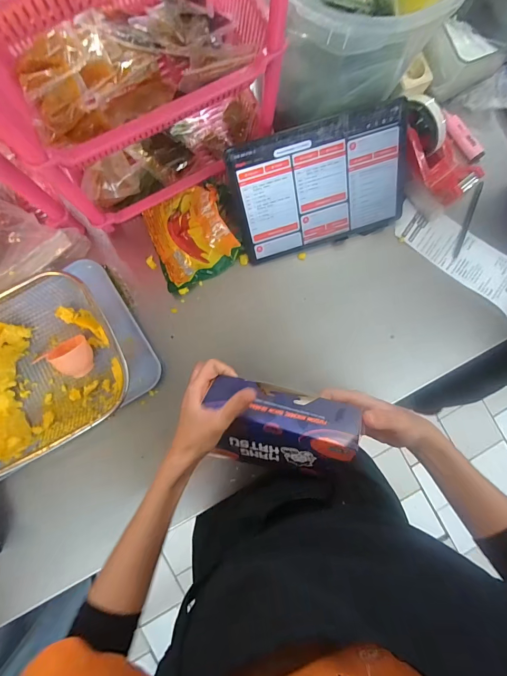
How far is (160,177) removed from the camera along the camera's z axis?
518 mm

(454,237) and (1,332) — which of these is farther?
(454,237)

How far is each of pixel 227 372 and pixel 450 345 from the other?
1.334 feet

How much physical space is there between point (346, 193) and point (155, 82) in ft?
0.935

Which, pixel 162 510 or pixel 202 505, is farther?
pixel 202 505

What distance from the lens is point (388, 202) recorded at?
51.5 centimetres

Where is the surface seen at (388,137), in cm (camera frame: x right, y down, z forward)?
(18.5, -27.6, 45.8)

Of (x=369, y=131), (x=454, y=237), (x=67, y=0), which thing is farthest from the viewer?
(x=454, y=237)

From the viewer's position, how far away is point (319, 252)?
21.03 inches

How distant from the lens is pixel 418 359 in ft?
1.943

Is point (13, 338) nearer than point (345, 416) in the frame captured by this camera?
No

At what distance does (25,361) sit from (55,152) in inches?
12.03

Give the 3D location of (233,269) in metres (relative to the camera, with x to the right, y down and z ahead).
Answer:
(-0.032, -0.107, 0.522)

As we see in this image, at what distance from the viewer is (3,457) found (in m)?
0.442

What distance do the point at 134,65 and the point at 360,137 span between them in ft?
0.955

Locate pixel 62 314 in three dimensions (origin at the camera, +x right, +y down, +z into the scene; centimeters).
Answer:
(-27.6, -3.5, 48.2)

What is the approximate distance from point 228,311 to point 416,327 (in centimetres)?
33.0

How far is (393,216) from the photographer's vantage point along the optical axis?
527mm

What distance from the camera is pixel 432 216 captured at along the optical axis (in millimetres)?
524

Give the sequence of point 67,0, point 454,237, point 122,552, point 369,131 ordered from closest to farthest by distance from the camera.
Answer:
point 67,0
point 122,552
point 369,131
point 454,237

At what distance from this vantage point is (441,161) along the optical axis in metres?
0.488

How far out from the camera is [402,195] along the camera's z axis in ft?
1.682

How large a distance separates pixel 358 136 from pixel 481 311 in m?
0.340
